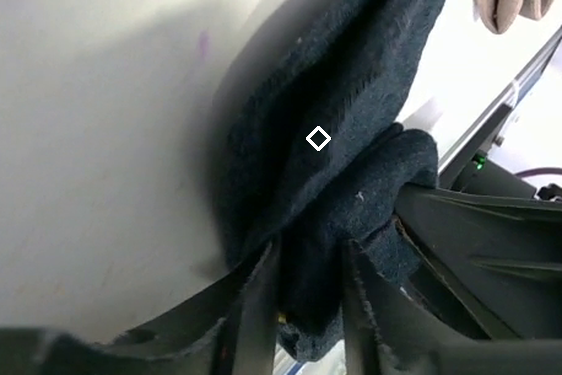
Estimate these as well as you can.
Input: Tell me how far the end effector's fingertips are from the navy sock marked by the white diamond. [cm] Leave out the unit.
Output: 5.2
